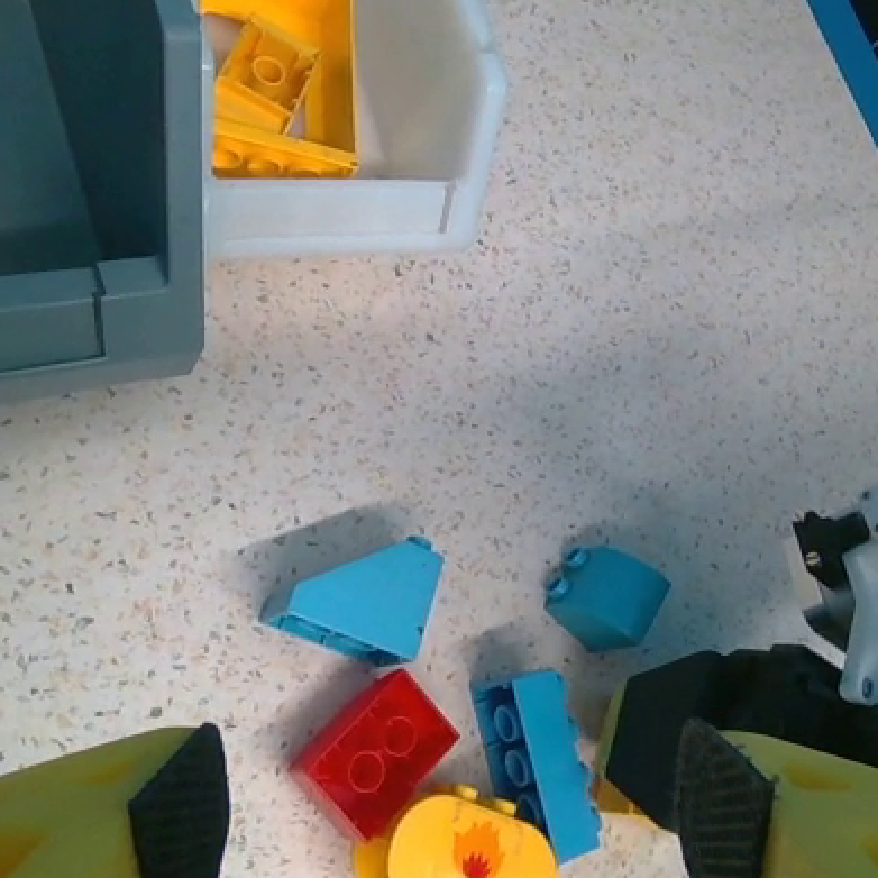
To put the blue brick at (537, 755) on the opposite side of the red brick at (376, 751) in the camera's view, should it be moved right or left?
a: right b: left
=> b
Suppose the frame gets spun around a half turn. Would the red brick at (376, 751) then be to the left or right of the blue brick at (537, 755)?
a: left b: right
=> b
